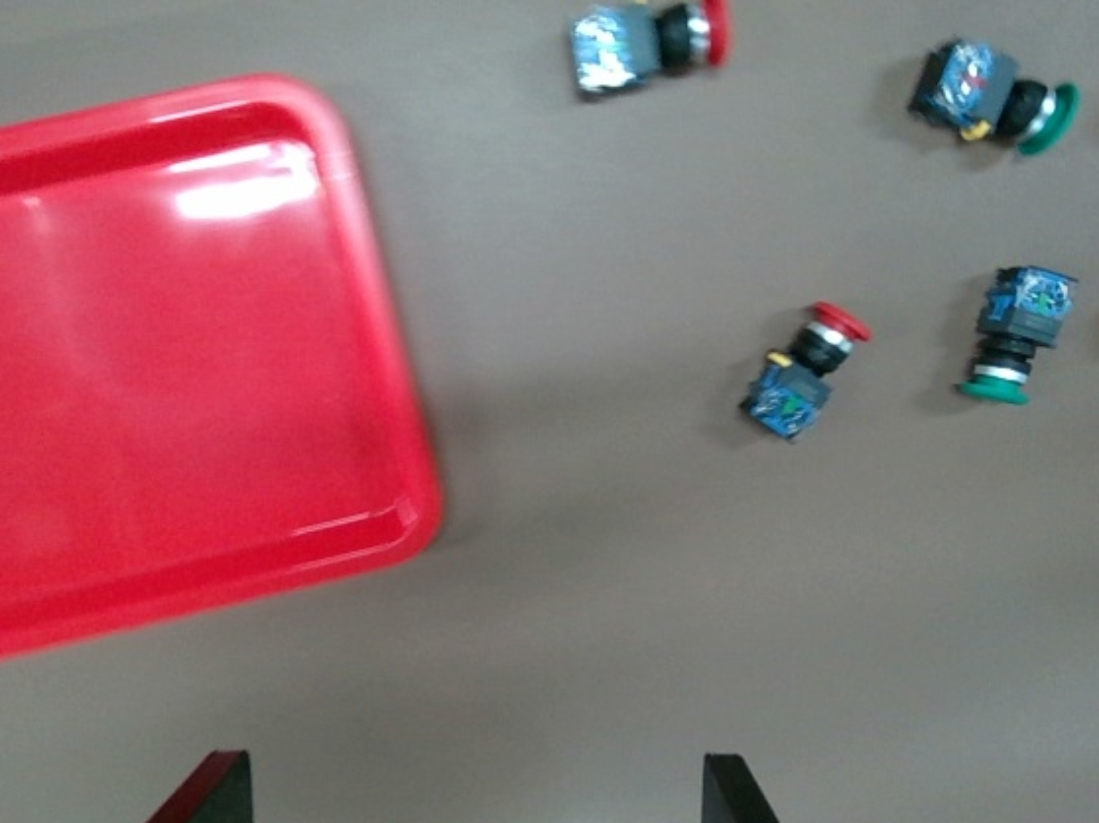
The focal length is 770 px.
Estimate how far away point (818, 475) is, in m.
0.49
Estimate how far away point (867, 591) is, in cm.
51.8
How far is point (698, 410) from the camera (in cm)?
46.9
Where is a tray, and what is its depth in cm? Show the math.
Pixel: (156, 418)
Endpoints: (70, 115), (174, 614)
Size in the image = sqrt((174 - 70)^2 + (614 - 115)^2) = 510 px
Actual size ≈ 26.9 cm
Depth = focal length * actual size / size in the image = 770 * 26.9 / 510 = 40.6 cm
